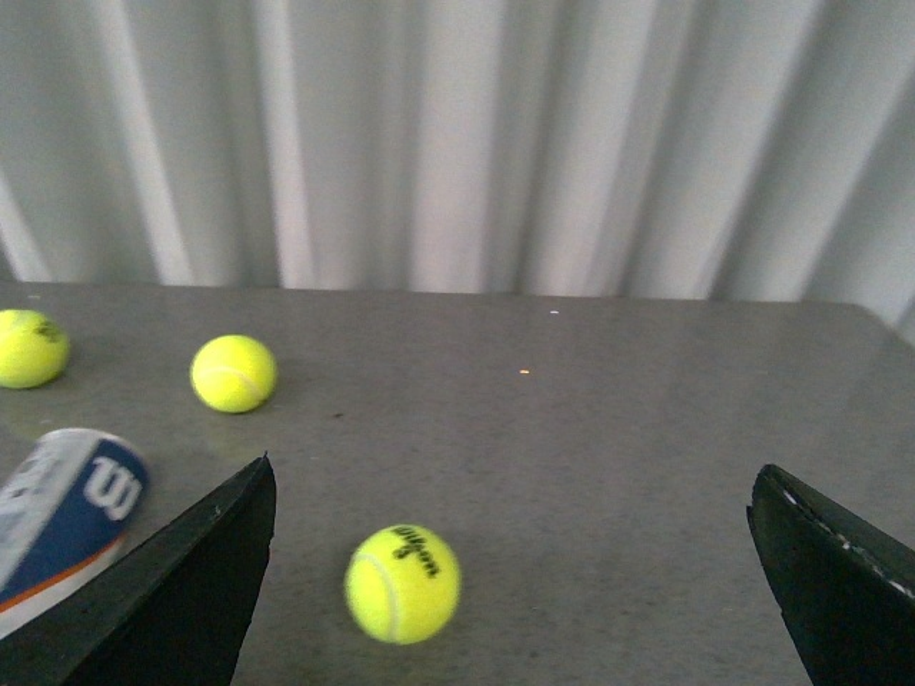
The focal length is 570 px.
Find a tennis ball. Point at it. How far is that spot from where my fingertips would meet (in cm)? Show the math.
Where the fingertips would meet: pixel (503, 478), depth ≈ 10.0 cm
Tennis ball: pixel (402, 575), depth ≈ 32.1 cm
Forward = object depth - fingertip depth = 32.1 - 10.0 = 22.1 cm
Right of the fingertips ≈ -3.9 cm
Down from the fingertips ≈ 10.5 cm
Straight-line distance = √(forward² + right² + down²) = √(22.1² + (-3.9)² + 10.5²) = 24.8 cm
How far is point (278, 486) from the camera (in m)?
0.44
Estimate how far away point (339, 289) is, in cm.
69.8
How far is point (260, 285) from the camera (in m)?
0.70
